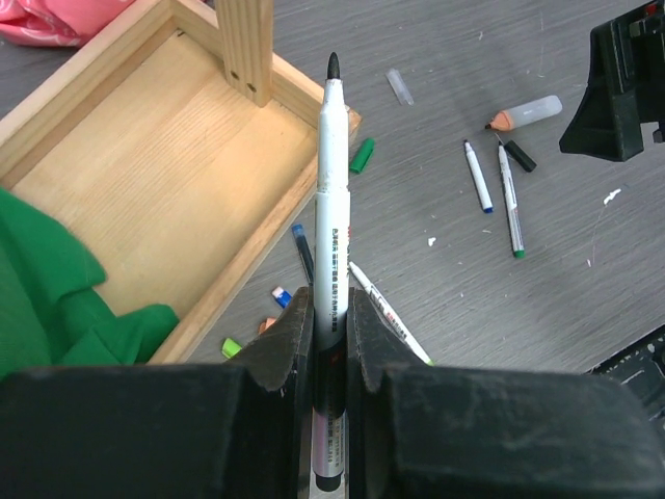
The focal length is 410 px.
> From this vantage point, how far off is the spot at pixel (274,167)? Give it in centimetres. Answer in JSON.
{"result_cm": 40.8}
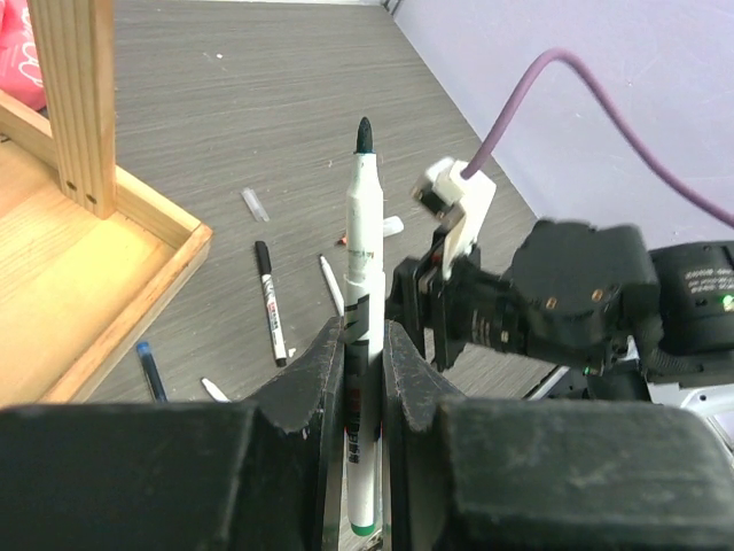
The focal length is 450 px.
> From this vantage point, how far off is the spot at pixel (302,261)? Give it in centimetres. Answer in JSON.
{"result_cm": 52.2}
